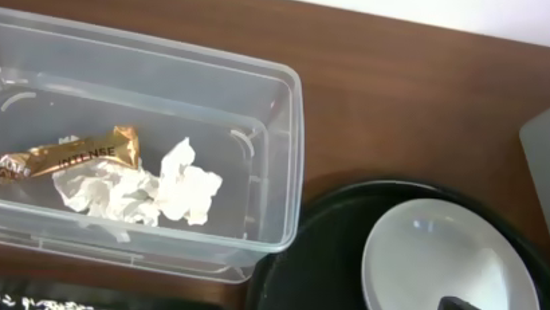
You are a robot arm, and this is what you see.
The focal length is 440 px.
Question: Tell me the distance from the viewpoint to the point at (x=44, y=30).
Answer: ~0.394 m

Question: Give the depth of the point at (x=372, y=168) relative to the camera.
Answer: ~0.527 m

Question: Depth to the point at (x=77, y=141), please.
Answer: ~0.400 m

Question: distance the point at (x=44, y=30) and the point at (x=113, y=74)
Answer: ~0.078 m

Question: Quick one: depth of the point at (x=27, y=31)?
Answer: ~0.392 m

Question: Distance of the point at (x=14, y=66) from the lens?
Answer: ~0.437 m

